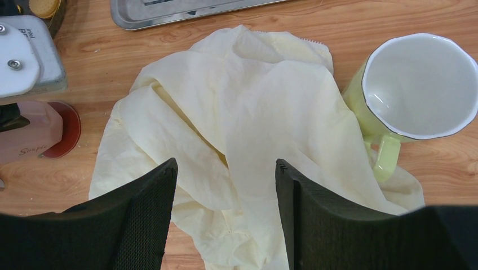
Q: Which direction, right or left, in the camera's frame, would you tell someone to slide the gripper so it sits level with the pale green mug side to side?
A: right
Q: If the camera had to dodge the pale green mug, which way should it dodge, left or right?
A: left
